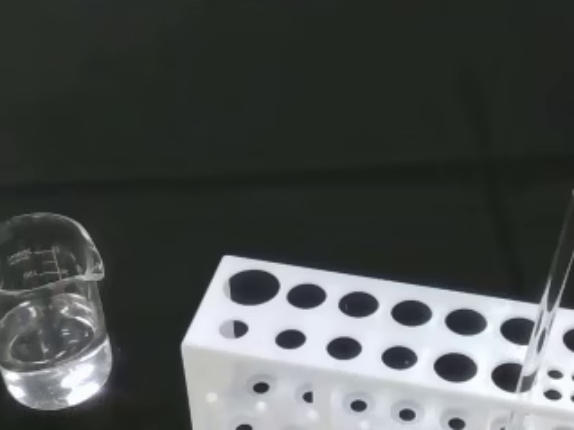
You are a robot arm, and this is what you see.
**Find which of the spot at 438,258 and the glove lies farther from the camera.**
I can't answer that: there isn't a glove in the photo.

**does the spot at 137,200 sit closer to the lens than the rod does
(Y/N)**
N

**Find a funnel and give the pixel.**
I can't tell, because I don't see any funnel.

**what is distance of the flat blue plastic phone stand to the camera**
I can't find the flat blue plastic phone stand in this picture.

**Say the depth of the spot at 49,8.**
101.4 cm

